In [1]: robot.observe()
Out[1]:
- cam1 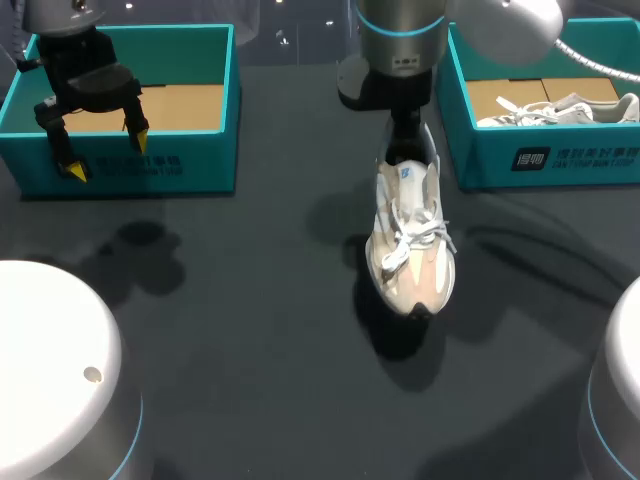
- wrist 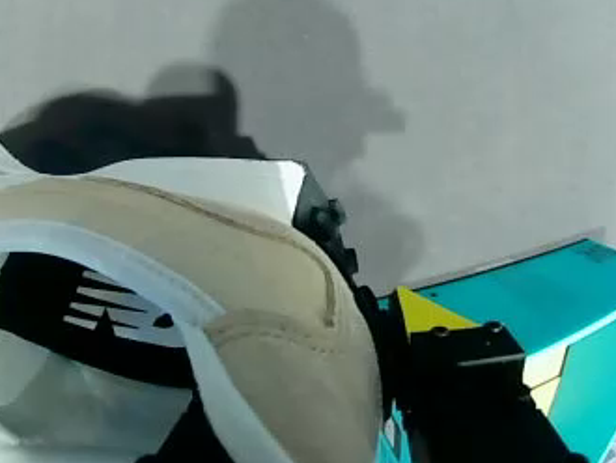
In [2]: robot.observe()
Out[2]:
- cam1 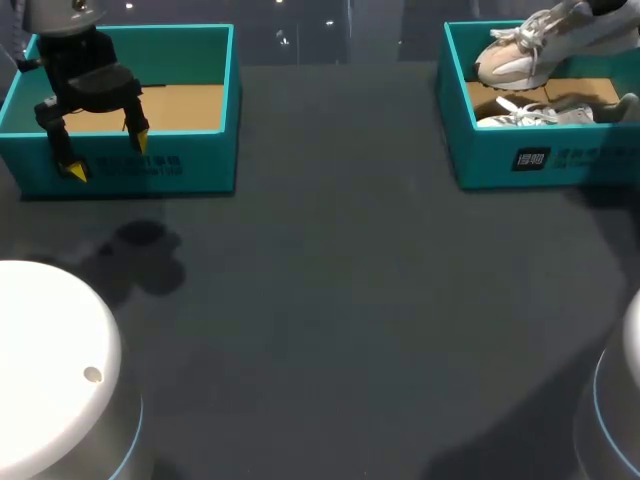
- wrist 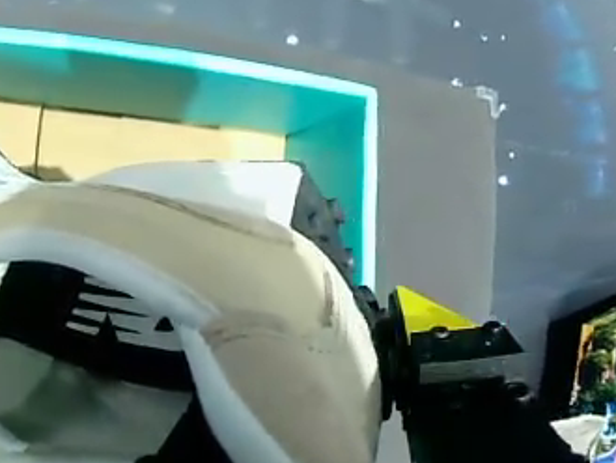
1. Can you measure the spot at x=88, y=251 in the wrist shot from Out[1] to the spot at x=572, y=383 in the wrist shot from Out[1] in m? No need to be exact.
distance from the spot at x=88, y=251 in the wrist shot from Out[1] to the spot at x=572, y=383 in the wrist shot from Out[1] is roughly 0.59 metres
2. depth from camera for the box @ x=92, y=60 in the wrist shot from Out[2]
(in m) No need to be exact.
As far as I can tell, the box @ x=92, y=60 in the wrist shot from Out[2] is 0.17 metres from the camera.
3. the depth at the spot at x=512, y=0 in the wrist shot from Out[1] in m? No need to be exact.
The z-distance from the camera to the spot at x=512, y=0 in the wrist shot from Out[1] is 0.29 metres.
